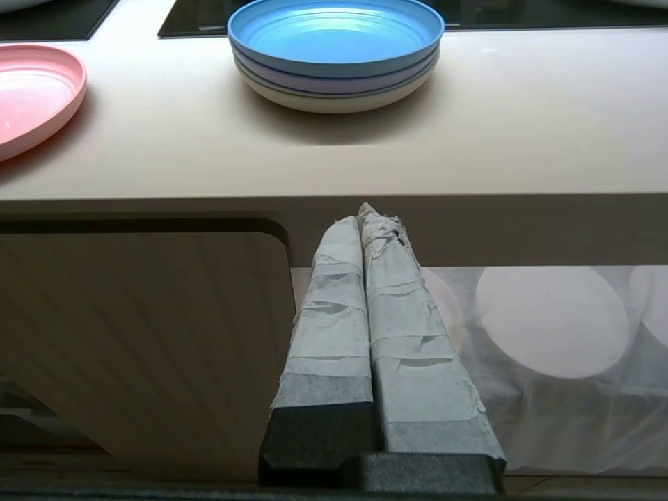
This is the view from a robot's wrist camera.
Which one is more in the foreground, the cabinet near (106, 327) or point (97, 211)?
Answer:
point (97, 211)
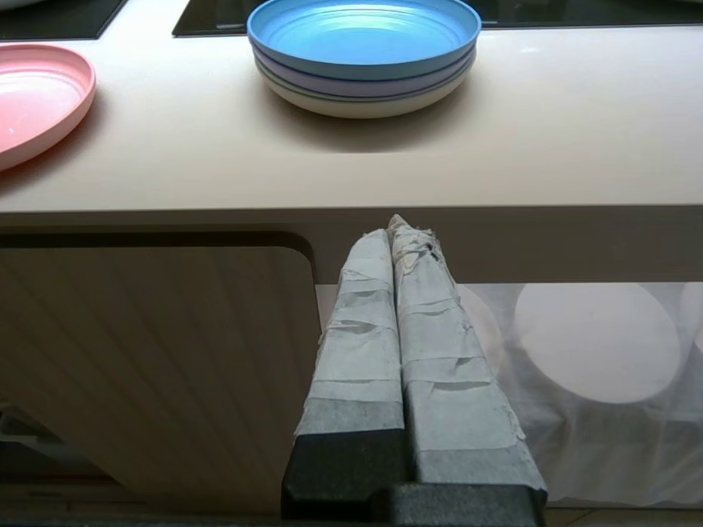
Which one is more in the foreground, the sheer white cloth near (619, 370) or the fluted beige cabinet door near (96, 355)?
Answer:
the fluted beige cabinet door
